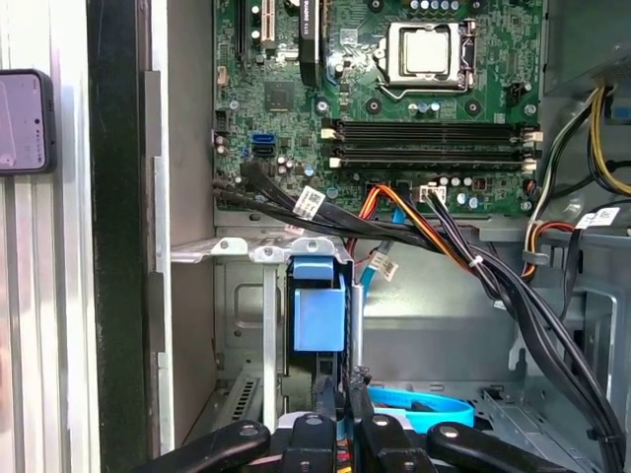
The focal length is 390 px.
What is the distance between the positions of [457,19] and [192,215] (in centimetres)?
24.0

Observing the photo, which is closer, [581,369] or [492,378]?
[581,369]

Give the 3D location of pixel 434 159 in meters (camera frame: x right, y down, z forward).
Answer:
(0.086, -0.059, 0.282)

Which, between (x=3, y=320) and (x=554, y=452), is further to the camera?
(x=3, y=320)

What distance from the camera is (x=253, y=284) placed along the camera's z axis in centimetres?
31.7

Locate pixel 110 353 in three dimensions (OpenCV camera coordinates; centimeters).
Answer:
(-7.7, 4.2, 14.6)

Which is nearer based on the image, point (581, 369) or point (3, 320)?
point (581, 369)

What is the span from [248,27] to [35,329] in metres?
0.302

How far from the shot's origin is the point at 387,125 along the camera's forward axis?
0.943 ft

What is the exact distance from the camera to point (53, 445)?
1.094ft

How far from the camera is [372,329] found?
323mm

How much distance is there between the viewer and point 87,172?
0.316 meters

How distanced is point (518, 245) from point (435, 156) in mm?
101

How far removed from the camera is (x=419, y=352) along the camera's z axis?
0.324 meters

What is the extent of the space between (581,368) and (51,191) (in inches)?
15.37

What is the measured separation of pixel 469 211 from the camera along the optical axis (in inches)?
11.78

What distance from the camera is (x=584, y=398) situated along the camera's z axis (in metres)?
0.195

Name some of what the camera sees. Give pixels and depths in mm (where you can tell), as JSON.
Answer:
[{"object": "blue flat cable", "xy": [448, 415]}, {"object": "metal drive cage", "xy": [242, 325], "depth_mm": 319}]
